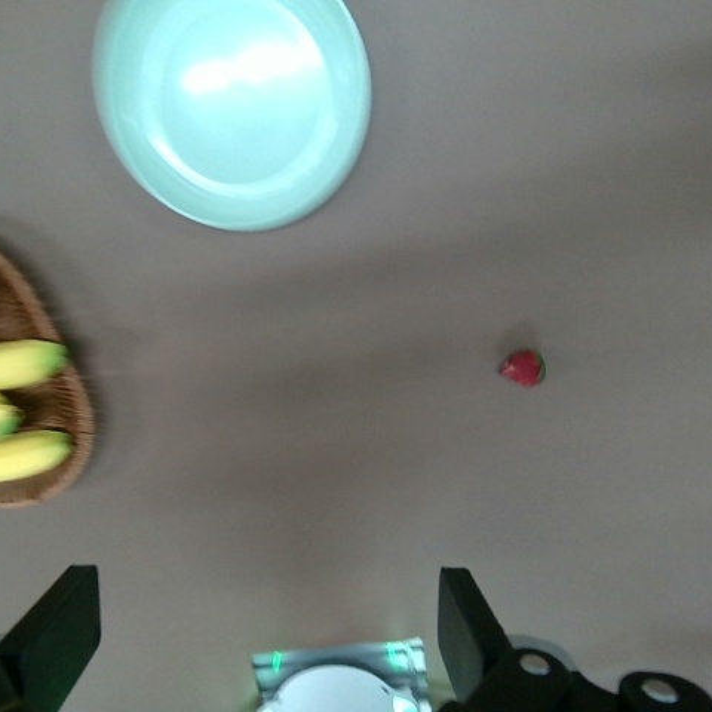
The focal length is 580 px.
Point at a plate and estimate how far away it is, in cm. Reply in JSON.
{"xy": [230, 107], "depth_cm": 44.2}
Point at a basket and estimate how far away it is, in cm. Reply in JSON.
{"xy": [54, 384], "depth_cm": 51.8}
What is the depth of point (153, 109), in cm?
44.0
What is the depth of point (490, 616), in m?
0.123
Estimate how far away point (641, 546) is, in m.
0.578
